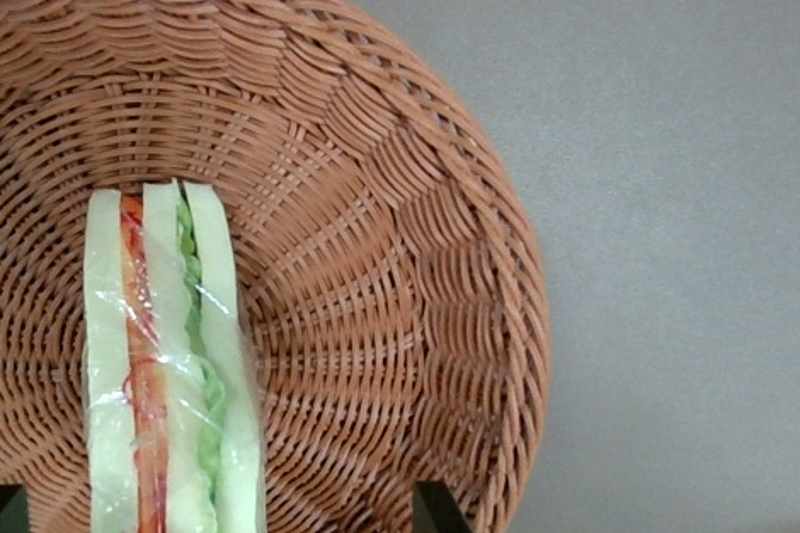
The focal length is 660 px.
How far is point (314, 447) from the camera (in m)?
0.28
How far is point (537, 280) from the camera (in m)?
0.22
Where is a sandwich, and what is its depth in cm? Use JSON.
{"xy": [176, 462], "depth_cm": 18.2}
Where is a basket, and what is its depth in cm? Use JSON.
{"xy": [29, 74], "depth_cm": 23.5}
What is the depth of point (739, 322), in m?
0.28
